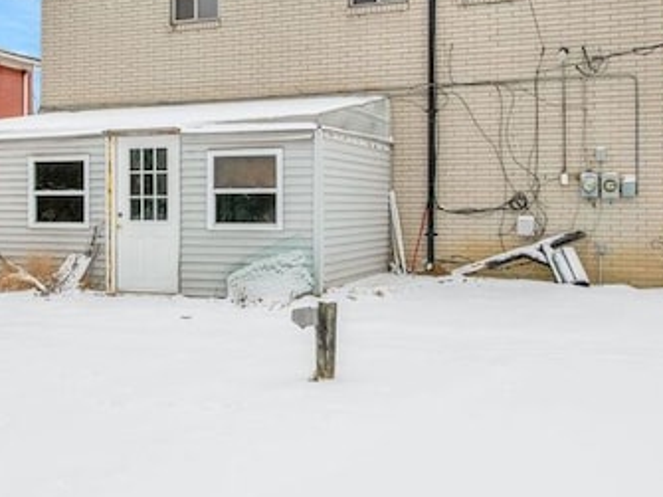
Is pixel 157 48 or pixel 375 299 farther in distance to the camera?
pixel 157 48

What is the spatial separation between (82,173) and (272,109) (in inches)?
121

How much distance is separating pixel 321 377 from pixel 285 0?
9.41 metres

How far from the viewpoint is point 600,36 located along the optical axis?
41.3 feet

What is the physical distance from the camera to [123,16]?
14.8m

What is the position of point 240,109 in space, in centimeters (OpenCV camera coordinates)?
(-142, -215, 1225)

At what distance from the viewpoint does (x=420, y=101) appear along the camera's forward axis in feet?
44.1

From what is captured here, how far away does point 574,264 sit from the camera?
12.4 meters

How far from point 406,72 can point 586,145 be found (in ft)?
10.1

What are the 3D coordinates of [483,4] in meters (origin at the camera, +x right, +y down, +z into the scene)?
(2.44, -3.94, 13.05)

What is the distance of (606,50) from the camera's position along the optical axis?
41.1ft

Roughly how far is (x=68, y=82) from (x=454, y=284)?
8516 mm

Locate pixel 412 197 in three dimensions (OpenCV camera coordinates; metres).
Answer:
(1.33, -0.87, 13.57)

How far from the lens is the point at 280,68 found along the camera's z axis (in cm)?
1400

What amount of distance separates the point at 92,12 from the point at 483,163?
802 centimetres

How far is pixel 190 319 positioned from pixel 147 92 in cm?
688

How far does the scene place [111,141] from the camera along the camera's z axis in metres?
11.6

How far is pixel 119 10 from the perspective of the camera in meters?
14.8

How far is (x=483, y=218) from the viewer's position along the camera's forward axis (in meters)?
13.2

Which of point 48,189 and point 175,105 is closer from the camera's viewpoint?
point 48,189

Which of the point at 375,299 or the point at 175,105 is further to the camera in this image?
the point at 175,105
